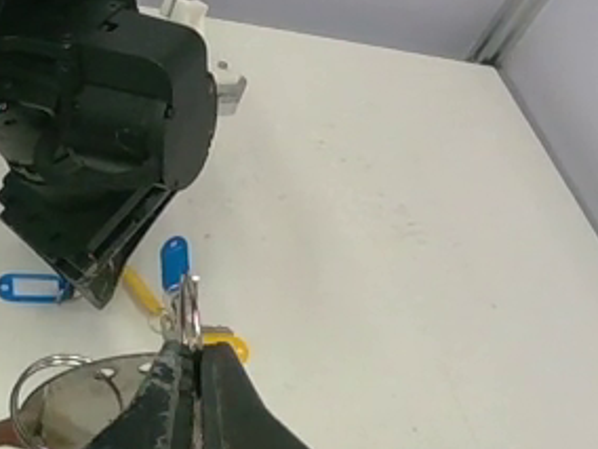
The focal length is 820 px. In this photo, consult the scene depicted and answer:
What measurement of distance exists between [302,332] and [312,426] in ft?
0.253

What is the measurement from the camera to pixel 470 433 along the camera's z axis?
1.993 ft

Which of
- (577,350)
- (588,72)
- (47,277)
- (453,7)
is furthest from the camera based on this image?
(453,7)

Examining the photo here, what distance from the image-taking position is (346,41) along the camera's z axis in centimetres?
91.0

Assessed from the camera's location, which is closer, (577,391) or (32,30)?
(32,30)

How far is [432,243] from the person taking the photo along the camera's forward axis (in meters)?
0.735

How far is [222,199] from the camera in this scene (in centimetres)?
66.4

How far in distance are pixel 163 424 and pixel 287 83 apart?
2.383 ft

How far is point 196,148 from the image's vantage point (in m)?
0.373

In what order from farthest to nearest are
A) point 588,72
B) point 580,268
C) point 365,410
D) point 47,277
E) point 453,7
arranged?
point 453,7 > point 588,72 > point 580,268 > point 365,410 > point 47,277

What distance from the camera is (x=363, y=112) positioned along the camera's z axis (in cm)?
82.7

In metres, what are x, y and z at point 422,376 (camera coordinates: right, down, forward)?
(0.091, 0.114, 0.625)

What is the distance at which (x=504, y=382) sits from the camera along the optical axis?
2.150 feet

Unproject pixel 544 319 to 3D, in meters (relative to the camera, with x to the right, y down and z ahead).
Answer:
(0.209, 0.082, 0.729)

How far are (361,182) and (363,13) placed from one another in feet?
0.958

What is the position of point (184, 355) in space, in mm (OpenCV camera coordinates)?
(-19, 22, 136)

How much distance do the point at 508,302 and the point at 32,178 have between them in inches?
17.89

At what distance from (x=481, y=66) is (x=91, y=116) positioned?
28.62 inches

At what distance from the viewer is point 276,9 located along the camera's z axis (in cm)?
92.2

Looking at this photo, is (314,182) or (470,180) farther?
(470,180)

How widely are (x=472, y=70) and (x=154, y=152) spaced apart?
0.699 m

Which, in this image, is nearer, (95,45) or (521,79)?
(95,45)

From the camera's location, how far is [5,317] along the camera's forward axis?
50.7 cm
